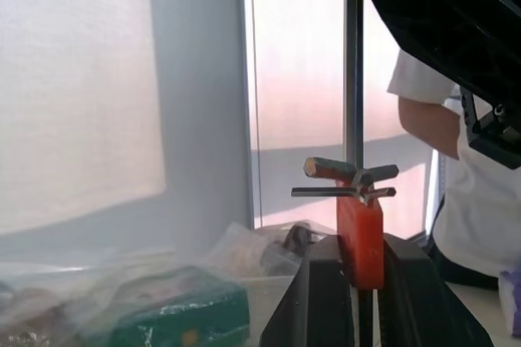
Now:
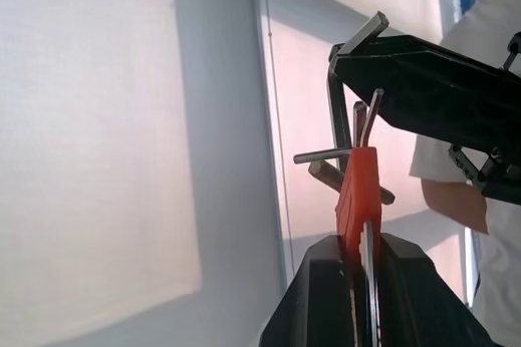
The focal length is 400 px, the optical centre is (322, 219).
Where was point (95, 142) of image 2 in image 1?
[44, 17]
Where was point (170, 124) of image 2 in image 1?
[132, 7]
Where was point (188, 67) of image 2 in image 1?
out of view
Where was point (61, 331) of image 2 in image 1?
[15, 222]
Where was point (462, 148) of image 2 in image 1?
moved
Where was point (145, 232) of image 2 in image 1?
[104, 126]
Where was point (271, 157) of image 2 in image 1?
[244, 60]
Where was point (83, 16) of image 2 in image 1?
out of view
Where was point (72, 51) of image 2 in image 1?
out of view
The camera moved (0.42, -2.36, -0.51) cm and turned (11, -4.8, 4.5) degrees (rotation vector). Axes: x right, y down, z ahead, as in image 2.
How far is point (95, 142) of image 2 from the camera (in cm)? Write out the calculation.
In image 1: (44, 17)
Lens distortion: too large to triangulate
Estimated depth ≈ 72.3 cm
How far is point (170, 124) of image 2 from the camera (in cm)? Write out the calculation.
In image 1: (132, 7)
Lens distortion: too large to triangulate
Estimated depth ≈ 84.2 cm
